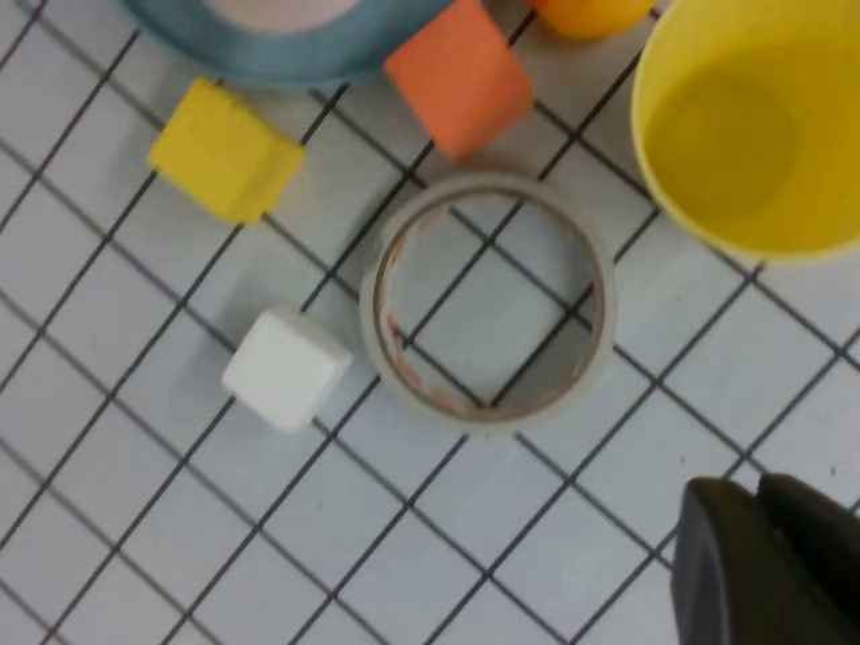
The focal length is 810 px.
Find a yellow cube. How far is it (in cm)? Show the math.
Location: (227, 149)
Endpoints: (172, 116), (279, 196)
Apparent size = sqrt((279 - 172)^2 + (196 - 116)^2) = 134 px
Real size: about 4.6 cm
Distance from the camera = focal length * real size / apparent size = 810 * 4.6 / 134 = 27.8 cm
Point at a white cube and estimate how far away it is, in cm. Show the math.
Location: (284, 368)
Endpoints: (256, 411), (316, 324)
Apparent size = sqrt((316 - 256)^2 + (411 - 324)^2) = 106 px
Real size: about 4.0 cm
Distance from the camera = focal length * real size / apparent size = 810 * 4.0 / 106 = 30.6 cm
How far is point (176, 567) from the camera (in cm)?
33.2
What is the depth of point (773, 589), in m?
0.084
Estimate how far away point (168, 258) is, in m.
0.330
